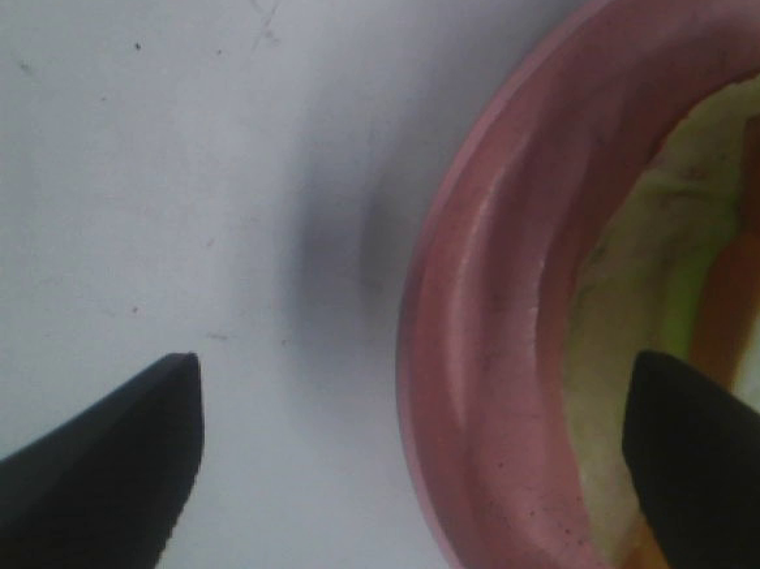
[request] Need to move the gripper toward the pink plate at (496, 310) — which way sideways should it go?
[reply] right
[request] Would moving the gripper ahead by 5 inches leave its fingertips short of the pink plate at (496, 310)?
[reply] no
